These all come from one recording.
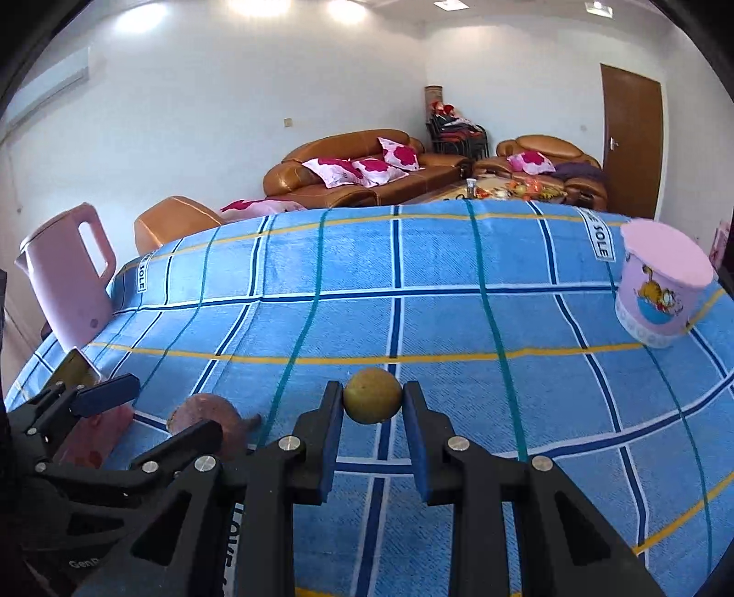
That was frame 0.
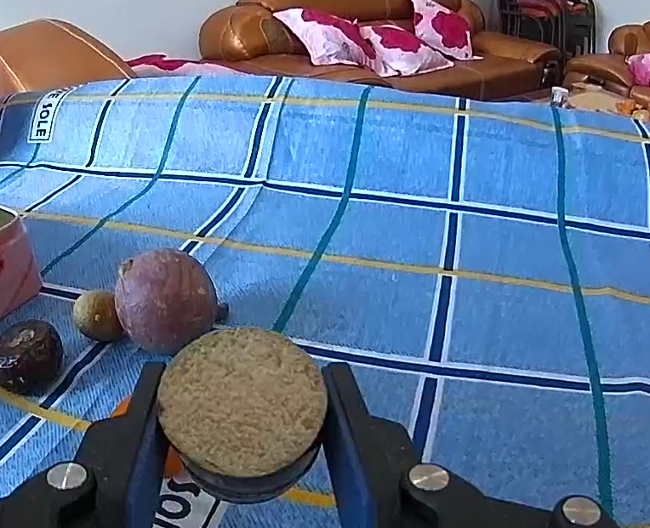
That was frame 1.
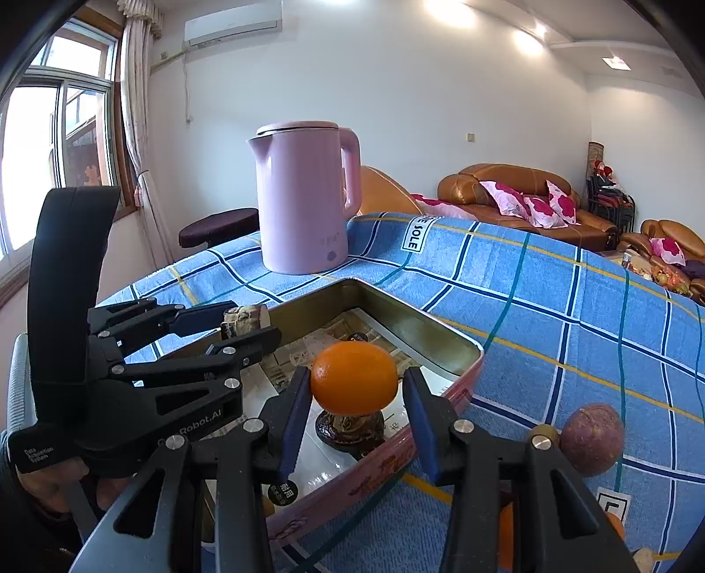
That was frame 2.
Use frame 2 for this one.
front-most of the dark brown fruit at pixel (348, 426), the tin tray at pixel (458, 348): The dark brown fruit
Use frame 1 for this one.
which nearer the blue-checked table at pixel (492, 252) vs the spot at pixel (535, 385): The spot at pixel (535, 385)
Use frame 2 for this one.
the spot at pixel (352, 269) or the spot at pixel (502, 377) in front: The spot at pixel (502, 377)
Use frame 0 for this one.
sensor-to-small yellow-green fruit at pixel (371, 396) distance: 10.8 cm
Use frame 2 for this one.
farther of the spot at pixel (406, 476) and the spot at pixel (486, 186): The spot at pixel (486, 186)
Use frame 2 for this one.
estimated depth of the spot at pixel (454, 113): 194.9 cm
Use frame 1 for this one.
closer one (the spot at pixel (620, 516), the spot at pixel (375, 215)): The spot at pixel (620, 516)
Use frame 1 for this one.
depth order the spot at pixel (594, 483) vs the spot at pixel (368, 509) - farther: The spot at pixel (594, 483)
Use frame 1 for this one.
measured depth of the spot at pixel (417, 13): 278.3 cm
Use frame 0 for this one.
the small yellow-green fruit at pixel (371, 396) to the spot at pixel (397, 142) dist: 333.7 cm
